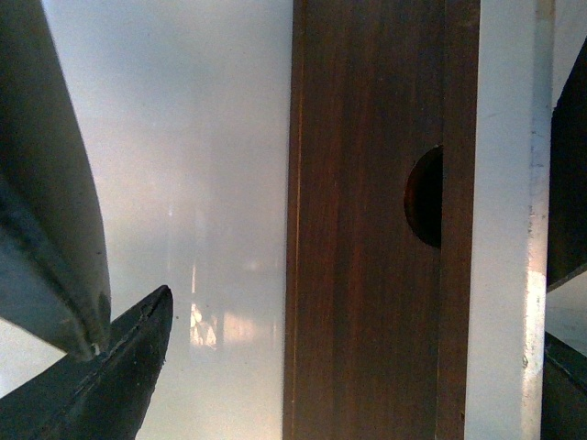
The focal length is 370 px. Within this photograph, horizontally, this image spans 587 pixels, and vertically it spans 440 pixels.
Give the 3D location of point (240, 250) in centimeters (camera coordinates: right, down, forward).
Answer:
(-3.4, 1.7, 23.2)

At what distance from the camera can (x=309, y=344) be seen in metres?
0.222

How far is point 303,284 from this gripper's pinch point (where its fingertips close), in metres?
0.131

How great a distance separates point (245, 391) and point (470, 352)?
192mm

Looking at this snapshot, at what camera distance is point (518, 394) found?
75 mm

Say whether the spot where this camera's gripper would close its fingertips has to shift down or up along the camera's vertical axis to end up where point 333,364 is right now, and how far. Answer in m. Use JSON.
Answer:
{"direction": "down", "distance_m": 0.053}

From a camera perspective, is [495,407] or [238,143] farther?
[238,143]

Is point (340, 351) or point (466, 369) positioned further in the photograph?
point (340, 351)

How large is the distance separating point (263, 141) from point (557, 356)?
0.197m

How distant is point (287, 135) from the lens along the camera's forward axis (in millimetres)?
250

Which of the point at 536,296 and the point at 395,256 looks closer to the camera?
the point at 536,296

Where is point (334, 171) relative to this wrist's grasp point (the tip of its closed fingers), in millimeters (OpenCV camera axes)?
(14, -51, 100)

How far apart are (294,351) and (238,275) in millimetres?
62

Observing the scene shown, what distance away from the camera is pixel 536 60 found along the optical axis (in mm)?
75

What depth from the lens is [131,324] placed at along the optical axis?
8.2 centimetres

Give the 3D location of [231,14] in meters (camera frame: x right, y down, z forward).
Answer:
(-0.040, -0.136, 0.234)

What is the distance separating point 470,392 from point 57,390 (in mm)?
83

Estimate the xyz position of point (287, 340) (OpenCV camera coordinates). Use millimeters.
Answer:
(-4, 79, 247)

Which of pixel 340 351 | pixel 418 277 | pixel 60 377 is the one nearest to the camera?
pixel 60 377

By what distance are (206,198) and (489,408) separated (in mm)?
180

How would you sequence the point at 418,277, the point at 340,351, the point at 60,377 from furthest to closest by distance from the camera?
the point at 340,351 → the point at 418,277 → the point at 60,377

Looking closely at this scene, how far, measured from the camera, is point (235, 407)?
234 mm

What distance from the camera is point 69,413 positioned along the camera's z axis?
0.204 ft

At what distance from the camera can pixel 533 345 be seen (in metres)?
0.074

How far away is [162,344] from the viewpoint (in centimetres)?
9.4

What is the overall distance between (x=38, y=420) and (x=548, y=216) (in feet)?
0.343

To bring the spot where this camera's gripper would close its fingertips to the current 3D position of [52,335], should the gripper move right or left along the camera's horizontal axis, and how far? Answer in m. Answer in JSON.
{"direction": "left", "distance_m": 0.047}
